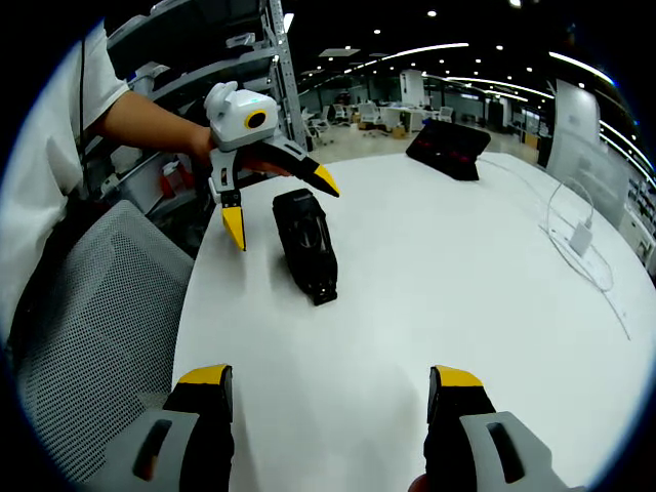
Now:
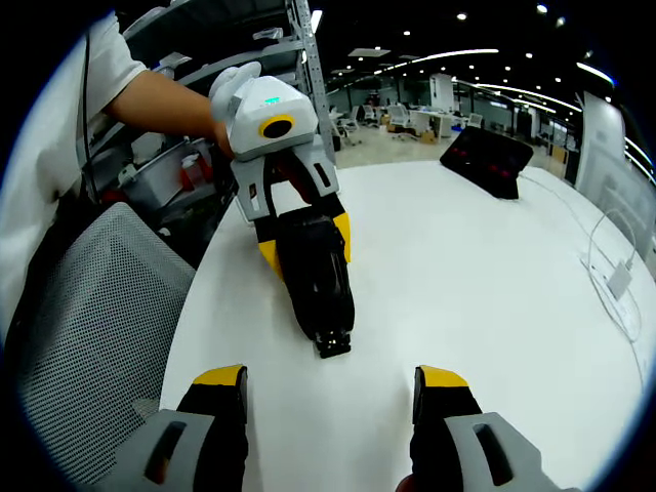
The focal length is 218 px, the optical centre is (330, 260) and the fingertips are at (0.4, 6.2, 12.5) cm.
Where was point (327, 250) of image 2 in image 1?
[313, 216]
